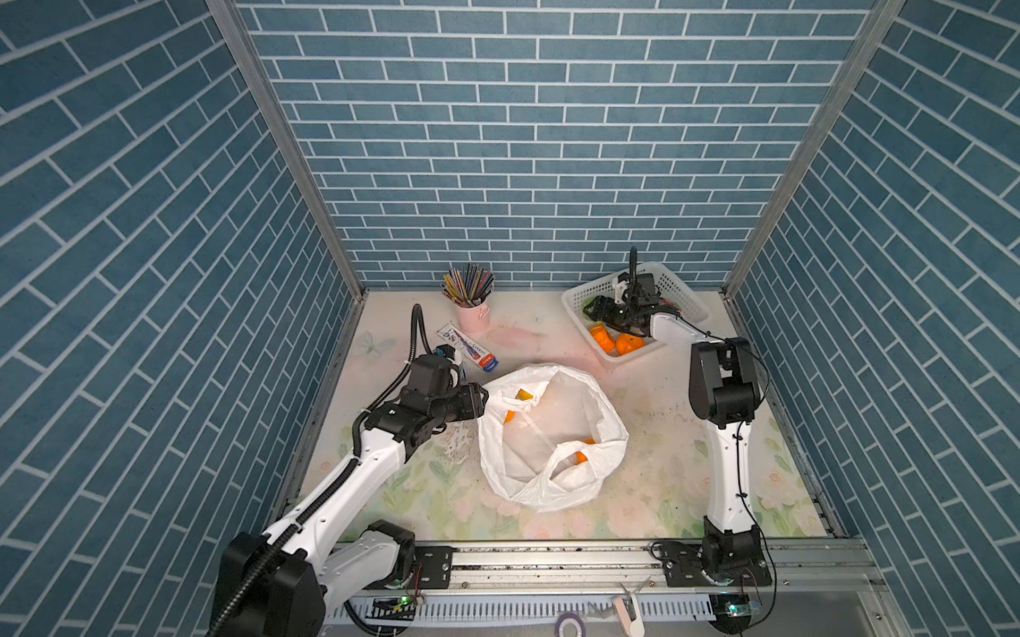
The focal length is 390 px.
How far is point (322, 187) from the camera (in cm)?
99.6
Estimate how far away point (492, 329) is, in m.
1.145
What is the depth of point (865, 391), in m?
0.774
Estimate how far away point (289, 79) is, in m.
0.811
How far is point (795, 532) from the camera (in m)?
0.804
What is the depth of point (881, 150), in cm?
73.9
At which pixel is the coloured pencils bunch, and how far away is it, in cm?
(470, 285), 107.2 cm
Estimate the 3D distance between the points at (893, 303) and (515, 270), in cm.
87.6
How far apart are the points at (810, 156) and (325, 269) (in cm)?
127.6
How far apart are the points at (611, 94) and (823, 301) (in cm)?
65.5
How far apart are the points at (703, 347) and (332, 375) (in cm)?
94.9
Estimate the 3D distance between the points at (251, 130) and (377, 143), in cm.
24.4
